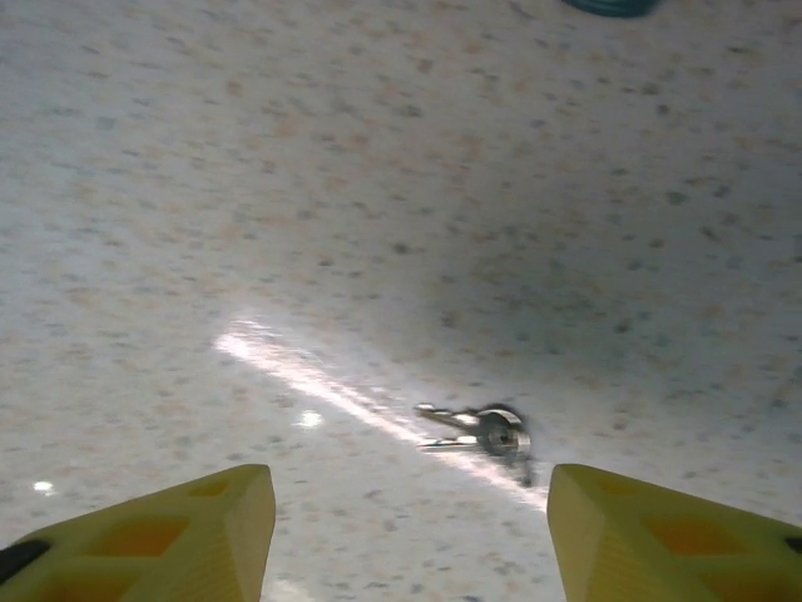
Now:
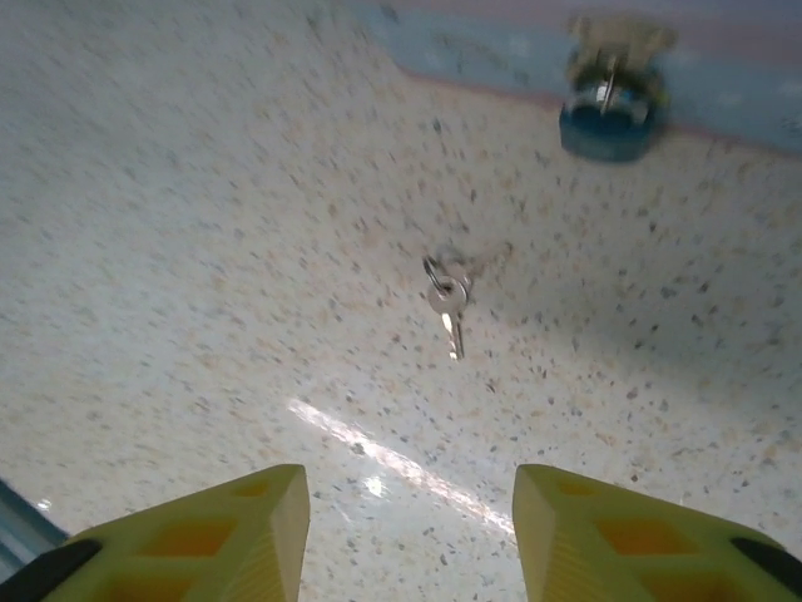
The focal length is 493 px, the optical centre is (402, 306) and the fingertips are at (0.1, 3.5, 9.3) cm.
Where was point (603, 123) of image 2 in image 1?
out of view
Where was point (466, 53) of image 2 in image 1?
out of view
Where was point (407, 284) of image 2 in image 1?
[339, 189]
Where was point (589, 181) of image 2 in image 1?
[585, 45]
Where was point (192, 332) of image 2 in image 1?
[54, 260]
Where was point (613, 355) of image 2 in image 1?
[603, 279]
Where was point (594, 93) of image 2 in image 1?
out of view
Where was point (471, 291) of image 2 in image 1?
[423, 199]
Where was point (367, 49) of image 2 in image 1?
out of view
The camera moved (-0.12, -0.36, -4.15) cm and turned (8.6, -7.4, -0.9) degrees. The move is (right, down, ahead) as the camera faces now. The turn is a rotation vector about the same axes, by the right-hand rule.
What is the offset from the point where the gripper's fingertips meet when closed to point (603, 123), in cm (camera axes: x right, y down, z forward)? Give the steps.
Match in image 1: out of view, so can't triangulate
Estimated depth: about 13.2 cm
Right of the camera = (x - centre x) * depth / focal length = (603 - 402) * 13.2 / 493 = 5.4 cm
Down from the camera = (y - centre y) * depth / focal length = (123 - 306) * 13.2 / 493 = -4.9 cm
From the fingertips = (right, down, depth) - fingertips = (5.4, -4.9, 13.2) - (0.1, 3.5, 9.3) = (5.3, -8.4, 3.9) cm
Between the fingers? no
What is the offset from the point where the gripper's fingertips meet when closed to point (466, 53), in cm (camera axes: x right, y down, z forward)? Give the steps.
Match in image 1: out of view, so can't triangulate
Estimated depth: about 14.1 cm
Right of the camera = (x - centre x) * depth / focal length = (466 - 402) * 14.1 / 493 = 1.8 cm
Down from the camera = (y - centre y) * depth / focal length = (53 - 306) * 14.1 / 493 = -7.2 cm
From the fingertips = (right, down, depth) - fingertips = (1.8, -7.2, 14.1) - (0.1, 3.5, 9.3) = (1.7, -10.7, 4.8) cm
Between the fingers? no
